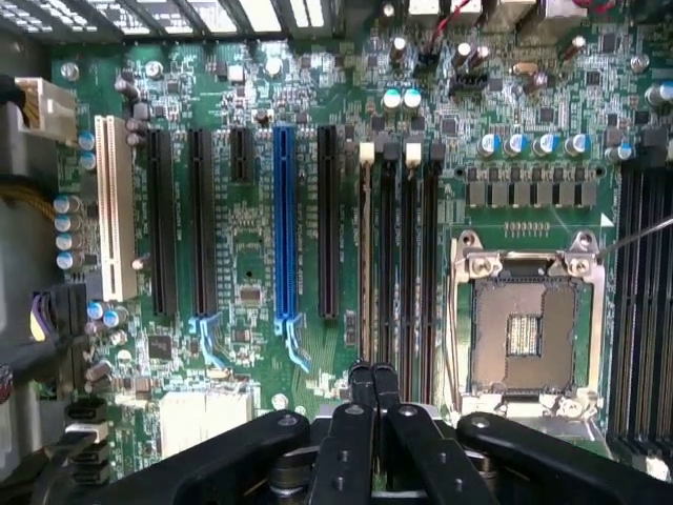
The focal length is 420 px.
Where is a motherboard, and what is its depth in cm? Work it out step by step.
Position in the image: (286, 210)
Endpoints: (60, 248), (618, 223)
Apparent size = √((618 - 60)² + (248 - 223)²) = 559 px
True size ≈ 27.1 cm
Depth = focal length × true size / apparent size = 420 × 27.1 / 559 = 20.4 cm
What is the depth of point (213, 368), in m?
0.212
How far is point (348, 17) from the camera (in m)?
0.194
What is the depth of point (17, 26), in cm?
18.3
